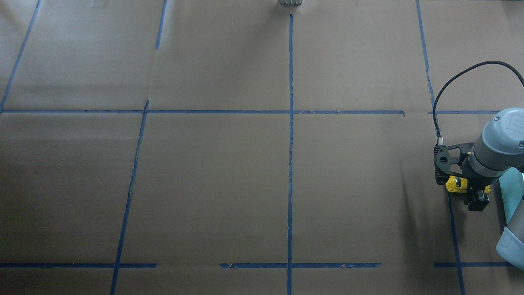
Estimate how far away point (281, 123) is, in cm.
88.8
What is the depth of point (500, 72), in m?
0.947
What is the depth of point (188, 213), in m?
0.796
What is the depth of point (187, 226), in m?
0.787
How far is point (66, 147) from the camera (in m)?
0.857
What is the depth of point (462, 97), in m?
0.919
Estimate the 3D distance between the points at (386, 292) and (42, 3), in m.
1.316
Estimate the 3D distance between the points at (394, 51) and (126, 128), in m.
0.794
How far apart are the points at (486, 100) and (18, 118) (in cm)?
129.2
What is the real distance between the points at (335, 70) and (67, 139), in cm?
75.2
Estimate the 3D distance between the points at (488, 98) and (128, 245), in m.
1.023
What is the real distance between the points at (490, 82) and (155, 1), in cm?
105.1
